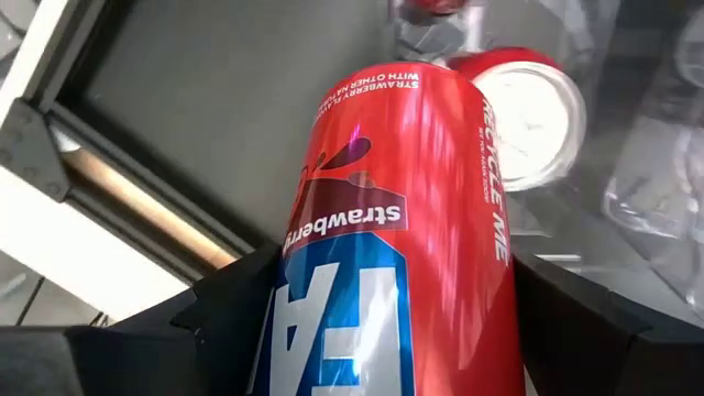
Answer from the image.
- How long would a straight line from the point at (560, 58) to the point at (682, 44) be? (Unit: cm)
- 8.3 centimetres
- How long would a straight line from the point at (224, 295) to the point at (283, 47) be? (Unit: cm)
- 22.9 centimetres
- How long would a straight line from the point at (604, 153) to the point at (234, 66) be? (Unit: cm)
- 29.6 centimetres
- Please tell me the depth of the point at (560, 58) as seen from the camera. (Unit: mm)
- 256 millimetres
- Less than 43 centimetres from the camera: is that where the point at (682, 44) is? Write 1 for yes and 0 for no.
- 1
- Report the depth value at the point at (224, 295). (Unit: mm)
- 71 millimetres
